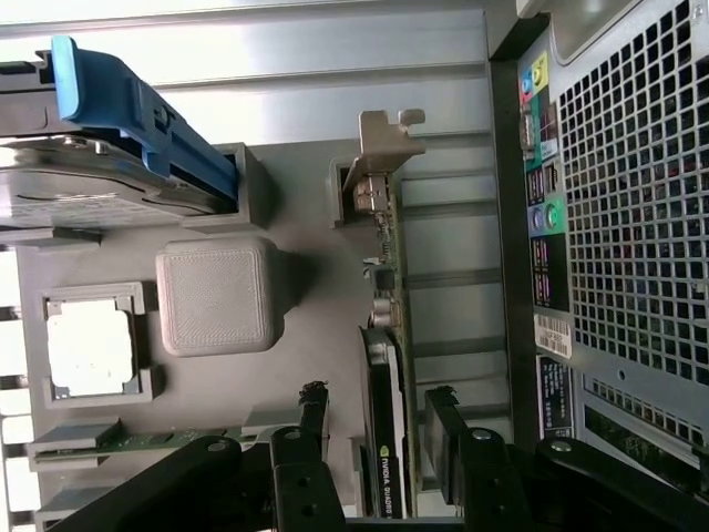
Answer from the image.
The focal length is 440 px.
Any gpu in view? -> yes
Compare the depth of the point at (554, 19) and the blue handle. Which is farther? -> the point at (554, 19)
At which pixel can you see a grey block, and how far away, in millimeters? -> (216, 295), 105 millimeters
